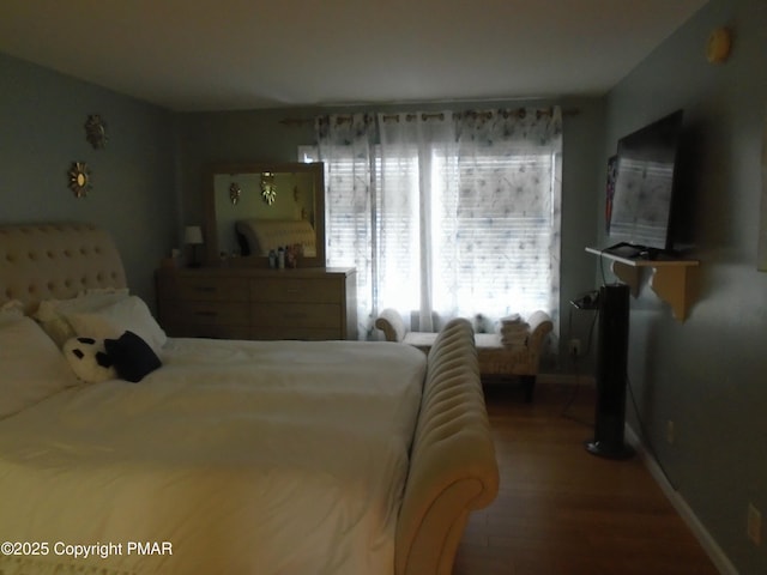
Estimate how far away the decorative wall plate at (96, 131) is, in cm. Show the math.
Edge pixels: (92, 113), (98, 149)
True size: about 25.0 cm
Size in pixels = sqrt((98 - 92)^2 + (149 - 113)^2) = 36 px
Focal length: about 540 px
Distance = focal length * true size / size in pixels = 540 * 25.0 / 36 = 375.0 cm
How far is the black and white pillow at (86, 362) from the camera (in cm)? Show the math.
Edge pixels: (79, 337), (97, 382)
True size: about 23.2 cm
Size in pixels = sqrt((97 - 79)^2 + (382 - 337)^2) = 48 px
Distance = focal length * true size / size in pixels = 540 * 23.2 / 48 = 261.0 cm
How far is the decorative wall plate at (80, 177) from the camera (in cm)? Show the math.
Edge pixels: (77, 161), (79, 198)
True size: about 24.3 cm
Size in pixels = sqrt((79 - 77)^2 + (198 - 161)^2) = 37 px
Distance = focal length * true size / size in pixels = 540 * 24.3 / 37 = 354.6 cm
